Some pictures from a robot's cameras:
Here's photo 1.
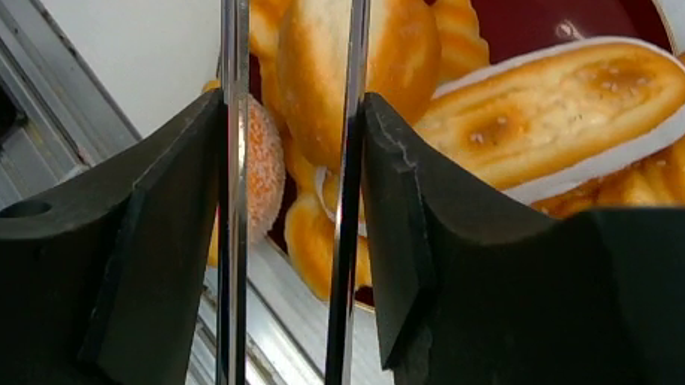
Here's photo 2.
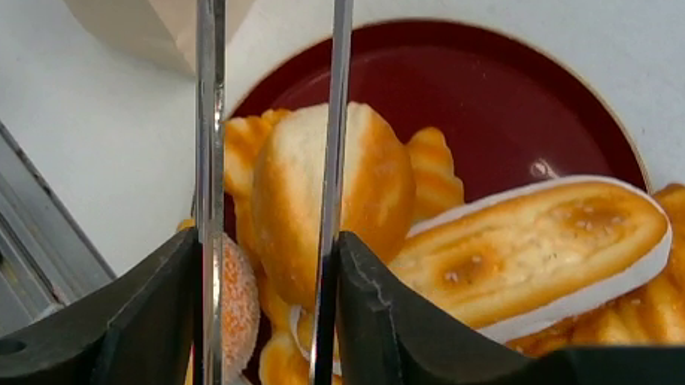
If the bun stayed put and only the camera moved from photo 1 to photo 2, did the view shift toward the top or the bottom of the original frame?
the top
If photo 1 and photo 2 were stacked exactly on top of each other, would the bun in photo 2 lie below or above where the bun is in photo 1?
below
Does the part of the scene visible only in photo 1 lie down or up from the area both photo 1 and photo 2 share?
down
